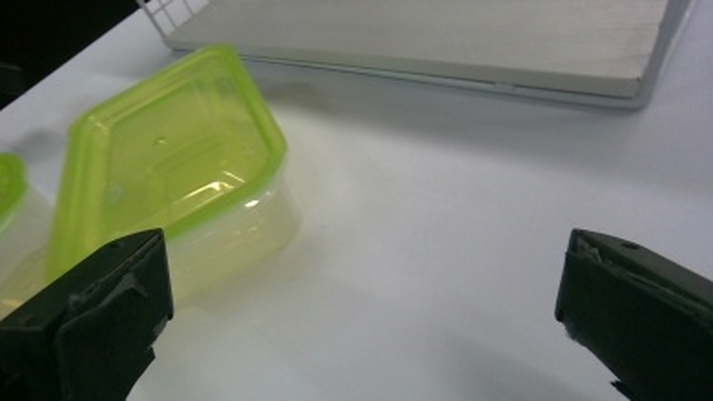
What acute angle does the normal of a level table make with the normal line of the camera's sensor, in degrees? 43°.
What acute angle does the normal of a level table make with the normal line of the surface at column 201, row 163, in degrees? 9°.
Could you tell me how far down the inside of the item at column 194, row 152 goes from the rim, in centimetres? 4.7 cm.
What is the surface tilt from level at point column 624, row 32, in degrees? 1°.
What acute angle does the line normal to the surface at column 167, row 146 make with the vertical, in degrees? 62°.
